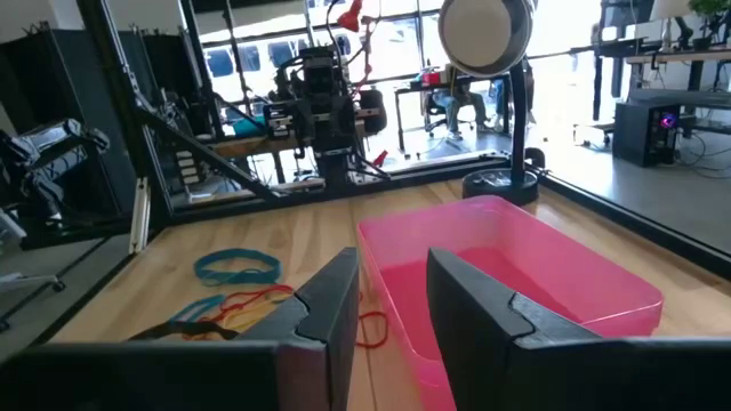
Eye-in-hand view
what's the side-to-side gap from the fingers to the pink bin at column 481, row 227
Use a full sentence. Lining my fingers up with the pink bin at column 481, row 227 takes a sideways move of 142 mm right.
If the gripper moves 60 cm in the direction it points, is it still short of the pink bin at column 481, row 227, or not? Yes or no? no
